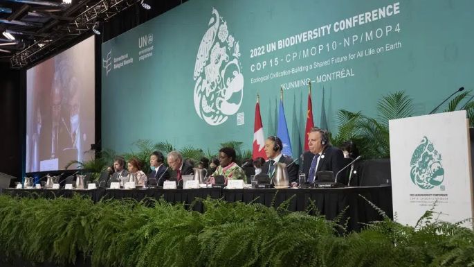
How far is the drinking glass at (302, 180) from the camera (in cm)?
401.6
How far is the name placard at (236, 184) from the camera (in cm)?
422.3
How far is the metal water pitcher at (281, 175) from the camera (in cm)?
393.6
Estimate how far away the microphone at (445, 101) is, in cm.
506.6
